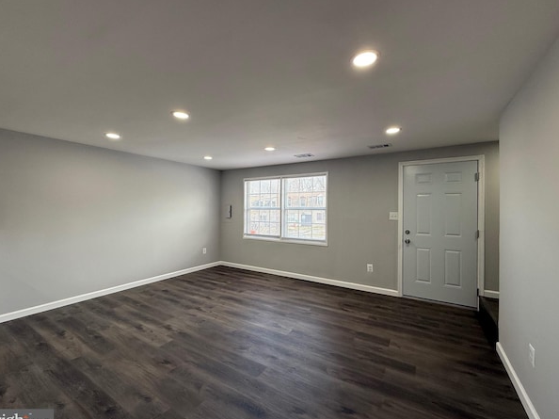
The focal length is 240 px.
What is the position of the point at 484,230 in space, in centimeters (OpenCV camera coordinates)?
(283, 28, 333)

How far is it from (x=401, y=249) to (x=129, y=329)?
393 cm

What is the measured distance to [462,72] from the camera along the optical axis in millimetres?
1626

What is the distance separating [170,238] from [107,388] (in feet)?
10.8

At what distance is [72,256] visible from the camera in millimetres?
3674

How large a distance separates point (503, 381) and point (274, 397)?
1.87 meters

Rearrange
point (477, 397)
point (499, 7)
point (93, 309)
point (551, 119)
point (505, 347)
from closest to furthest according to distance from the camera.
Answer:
point (499, 7) < point (551, 119) < point (477, 397) < point (505, 347) < point (93, 309)

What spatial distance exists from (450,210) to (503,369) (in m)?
2.05

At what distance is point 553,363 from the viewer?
137 cm

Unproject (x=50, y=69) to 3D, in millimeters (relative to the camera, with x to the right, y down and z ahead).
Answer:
(-1548, -951, 1650)

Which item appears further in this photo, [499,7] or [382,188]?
[382,188]

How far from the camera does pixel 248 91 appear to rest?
1927 millimetres

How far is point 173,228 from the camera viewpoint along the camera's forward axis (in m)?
5.05

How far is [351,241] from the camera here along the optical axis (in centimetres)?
435

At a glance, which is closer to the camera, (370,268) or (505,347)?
(505,347)

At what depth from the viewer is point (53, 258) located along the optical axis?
3.48 meters

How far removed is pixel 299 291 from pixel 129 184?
11.5 feet

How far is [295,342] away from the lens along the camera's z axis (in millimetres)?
2624

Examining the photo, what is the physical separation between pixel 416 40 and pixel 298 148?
2.48m

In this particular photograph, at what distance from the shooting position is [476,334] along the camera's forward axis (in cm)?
273

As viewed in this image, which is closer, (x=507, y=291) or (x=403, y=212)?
(x=507, y=291)

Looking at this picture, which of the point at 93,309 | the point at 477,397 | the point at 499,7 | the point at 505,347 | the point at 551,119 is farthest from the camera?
the point at 93,309

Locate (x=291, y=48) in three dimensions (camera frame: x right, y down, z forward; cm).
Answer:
(7, -93, 139)
